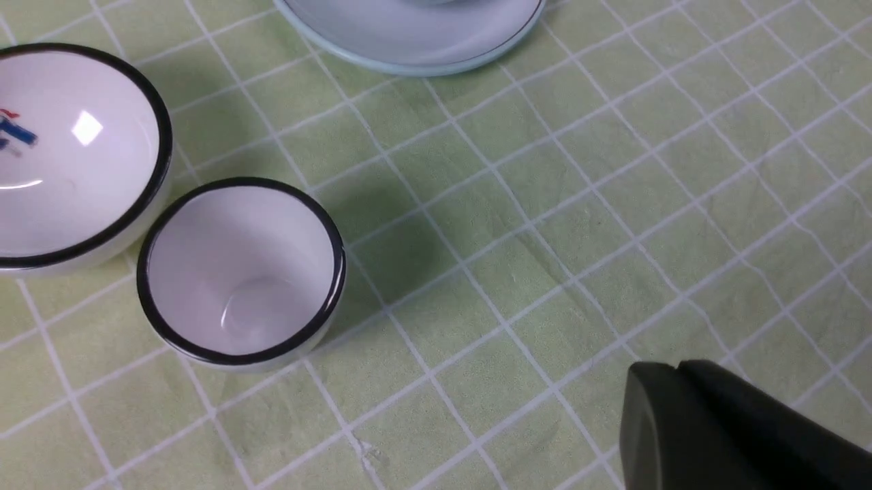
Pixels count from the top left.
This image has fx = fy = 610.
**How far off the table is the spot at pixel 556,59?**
It's 0 cm up.

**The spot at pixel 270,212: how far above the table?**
Its height is 6 cm.

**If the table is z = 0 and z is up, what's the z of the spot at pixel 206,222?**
Its height is 6 cm.

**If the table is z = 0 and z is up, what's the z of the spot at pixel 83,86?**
Its height is 4 cm.

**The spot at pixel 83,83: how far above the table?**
Its height is 4 cm.

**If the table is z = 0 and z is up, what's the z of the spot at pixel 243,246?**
Its height is 3 cm.

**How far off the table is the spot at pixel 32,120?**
Its height is 2 cm.

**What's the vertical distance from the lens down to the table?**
It's 31 cm up.

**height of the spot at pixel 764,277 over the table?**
It's 0 cm up.

